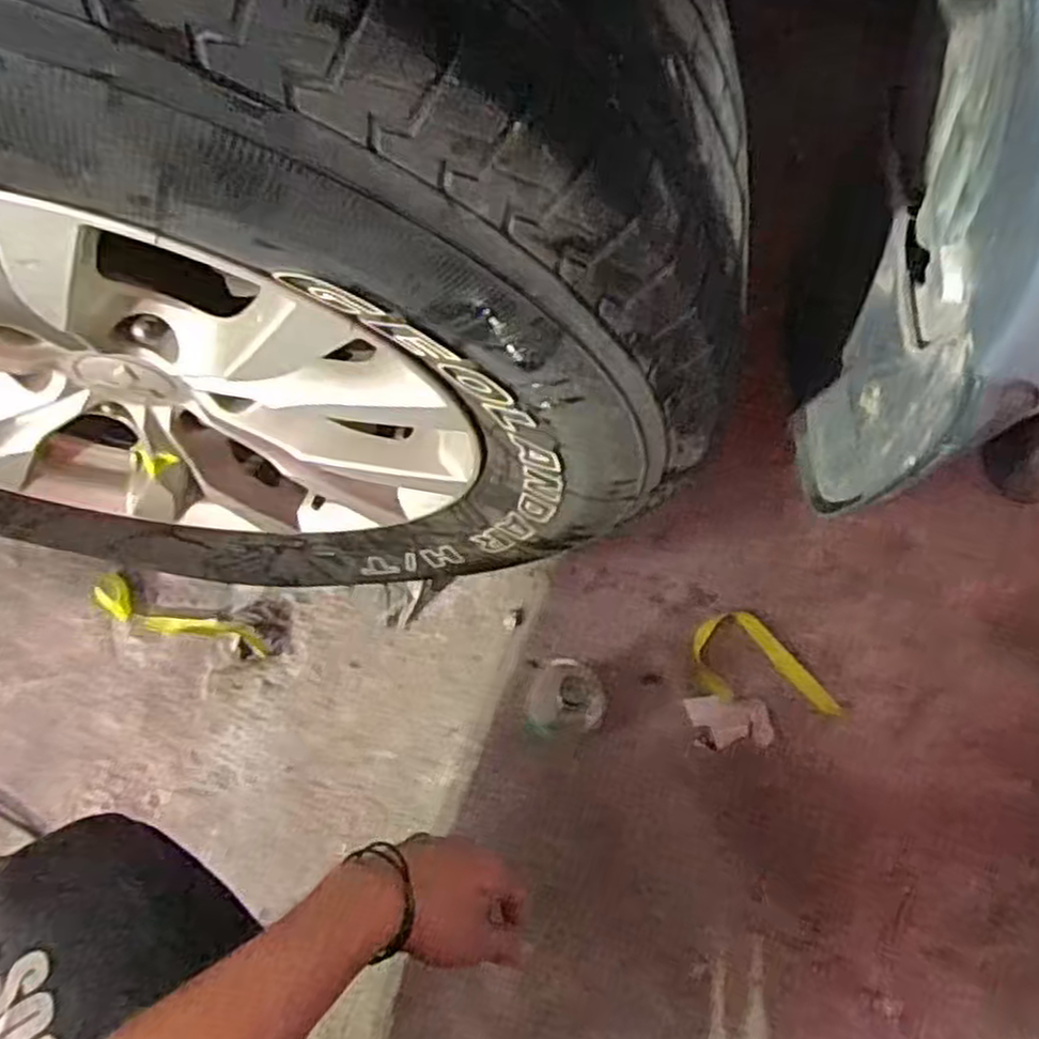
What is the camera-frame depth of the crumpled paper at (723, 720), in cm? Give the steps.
Edge pixels: (690, 724), (771, 719)
Actual size across the view ≈ 8.1 cm
Size in pixels = √((771 - 690)² + (724 - 719)²) = 81 px
Focal length ≈ 840 px
Depth = focal length × actual size / size in pixels = 840 × 8.1 / 81 = 84.0 cm
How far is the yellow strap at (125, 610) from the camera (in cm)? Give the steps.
Edge pixels: (94, 586), (266, 657)
Actual size across the view ≈ 18.9 cm
Size in pixels = √((266 - 94)² + (657 - 586)²) = 186 px
Depth = focal length × actual size / size in pixels = 840 × 18.9 / 186 = 85.4 cm
